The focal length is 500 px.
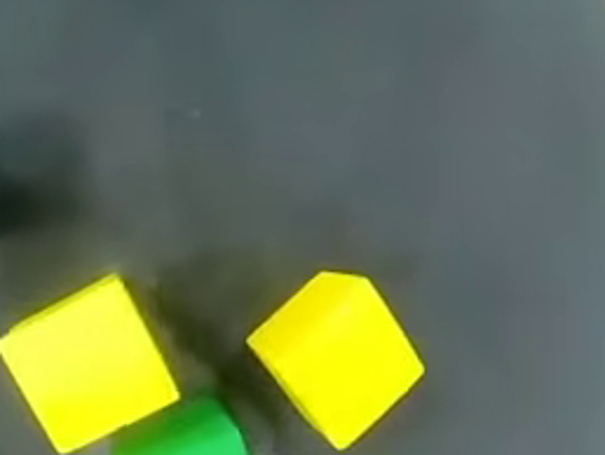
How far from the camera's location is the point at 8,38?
4.39 inches

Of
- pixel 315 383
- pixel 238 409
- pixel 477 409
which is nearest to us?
pixel 315 383

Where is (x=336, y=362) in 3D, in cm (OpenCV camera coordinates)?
(0.8, 2.8, 10.6)

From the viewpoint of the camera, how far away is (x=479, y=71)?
157 mm

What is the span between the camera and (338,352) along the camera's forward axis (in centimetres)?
10.6

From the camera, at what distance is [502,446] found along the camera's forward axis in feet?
0.512

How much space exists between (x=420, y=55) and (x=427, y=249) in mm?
59

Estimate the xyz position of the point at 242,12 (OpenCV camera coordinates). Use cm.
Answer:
(-1.2, -6.1, 13.2)

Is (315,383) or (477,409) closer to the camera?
(315,383)

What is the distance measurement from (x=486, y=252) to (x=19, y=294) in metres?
0.139

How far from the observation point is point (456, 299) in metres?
0.149

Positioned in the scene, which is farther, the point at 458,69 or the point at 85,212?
the point at 458,69

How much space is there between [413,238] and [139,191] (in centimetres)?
7.9

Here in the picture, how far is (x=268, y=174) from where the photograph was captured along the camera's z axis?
131 millimetres

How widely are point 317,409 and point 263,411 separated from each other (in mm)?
26

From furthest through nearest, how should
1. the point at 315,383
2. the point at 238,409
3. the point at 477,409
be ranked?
the point at 477,409 → the point at 238,409 → the point at 315,383

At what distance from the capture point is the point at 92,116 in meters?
0.118

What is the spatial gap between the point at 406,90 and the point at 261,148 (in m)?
0.052

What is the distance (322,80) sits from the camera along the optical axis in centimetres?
13.8

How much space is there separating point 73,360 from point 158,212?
47 millimetres

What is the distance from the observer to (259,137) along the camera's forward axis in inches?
5.16

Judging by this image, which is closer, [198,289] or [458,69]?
[198,289]

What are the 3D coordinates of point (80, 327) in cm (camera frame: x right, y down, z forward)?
(-4.2, 1.9, 8.7)
